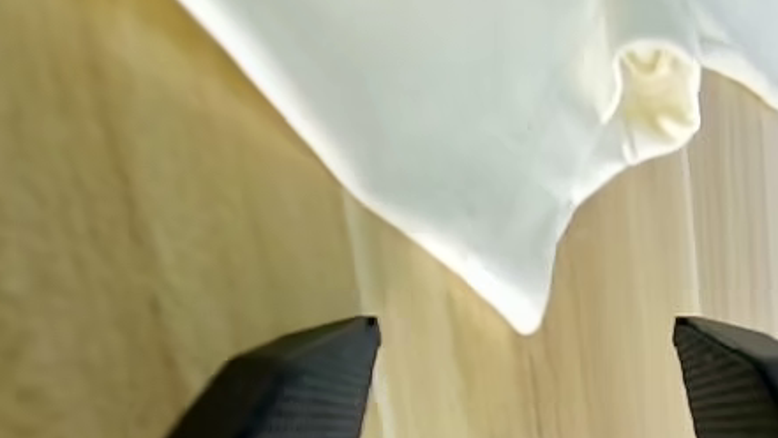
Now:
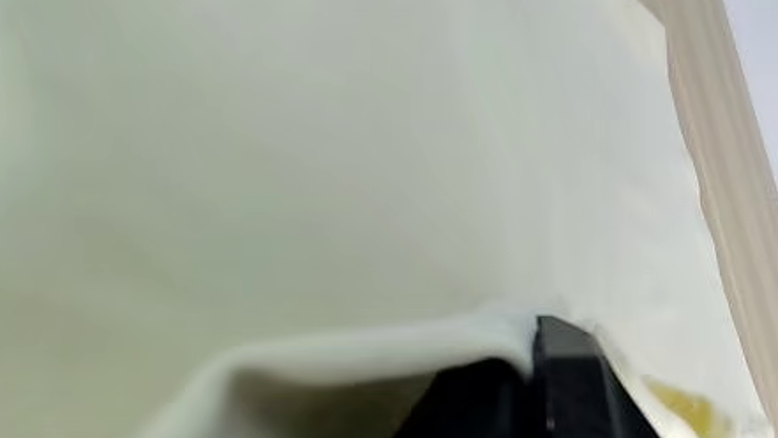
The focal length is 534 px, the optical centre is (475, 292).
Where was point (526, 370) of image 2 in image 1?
on the gripper
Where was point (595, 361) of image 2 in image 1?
on the gripper
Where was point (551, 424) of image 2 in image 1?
on the gripper
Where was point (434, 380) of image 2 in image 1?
on the gripper
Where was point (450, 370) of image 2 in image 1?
on the gripper
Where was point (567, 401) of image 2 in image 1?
on the gripper
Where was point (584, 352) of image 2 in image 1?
on the gripper
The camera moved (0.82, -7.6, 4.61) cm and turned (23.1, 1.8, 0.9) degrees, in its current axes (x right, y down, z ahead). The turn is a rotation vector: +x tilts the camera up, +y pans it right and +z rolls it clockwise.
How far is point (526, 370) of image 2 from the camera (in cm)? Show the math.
Same point in image 1: it moves with the camera, so can't triangulate
Estimated depth ≈ 7.1 cm
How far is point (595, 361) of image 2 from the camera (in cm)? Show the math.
Same point in image 1: it moves with the camera, so can't triangulate
Estimated depth ≈ 7.0 cm
